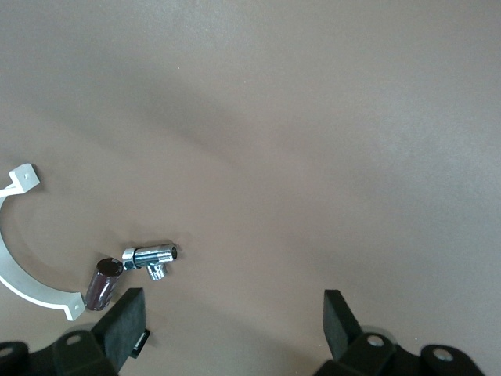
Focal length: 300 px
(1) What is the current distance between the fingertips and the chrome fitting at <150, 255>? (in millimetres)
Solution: 200mm
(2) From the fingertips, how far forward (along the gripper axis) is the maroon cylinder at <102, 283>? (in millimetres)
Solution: 177mm
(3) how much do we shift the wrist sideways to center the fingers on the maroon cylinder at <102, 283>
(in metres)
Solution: left by 0.162m
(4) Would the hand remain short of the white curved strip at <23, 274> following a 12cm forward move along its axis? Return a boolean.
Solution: true
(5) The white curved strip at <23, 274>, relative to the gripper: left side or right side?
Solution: left
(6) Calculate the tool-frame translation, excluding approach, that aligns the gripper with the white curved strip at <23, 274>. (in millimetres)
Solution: left by 286mm and down by 65mm
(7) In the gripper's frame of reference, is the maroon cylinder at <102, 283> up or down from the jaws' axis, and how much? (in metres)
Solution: down by 0.060m
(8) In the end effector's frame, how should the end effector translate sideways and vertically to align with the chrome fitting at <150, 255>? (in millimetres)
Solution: left by 103mm and down by 24mm
